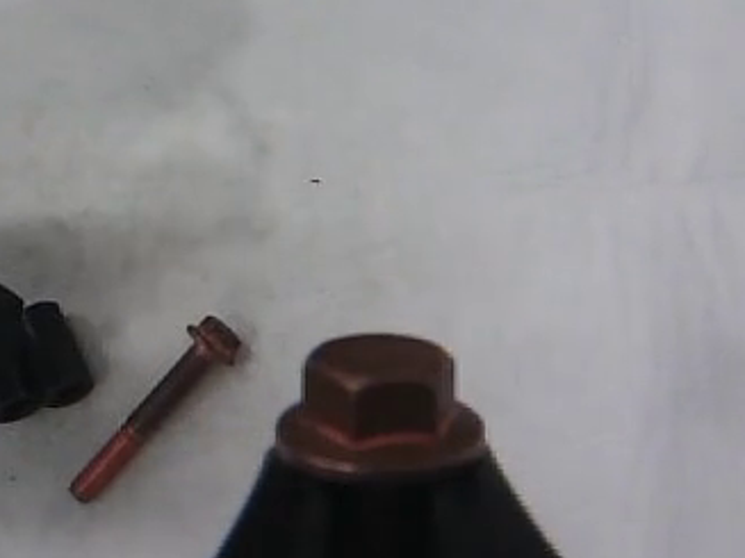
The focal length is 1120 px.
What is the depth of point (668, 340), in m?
0.360
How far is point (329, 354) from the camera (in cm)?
10.6
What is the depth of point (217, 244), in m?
0.406
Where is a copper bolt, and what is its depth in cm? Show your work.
Pixel: (213, 340)
Opposite edges: (71, 483), (229, 328)
Span in pixels = √((229 - 71)² + (483 - 328)²) = 221 px
Physical span ≈ 7.3 cm
Depth = focal length · physical span / span in pixels = 1120 · 7.3 / 221 = 37.0 cm
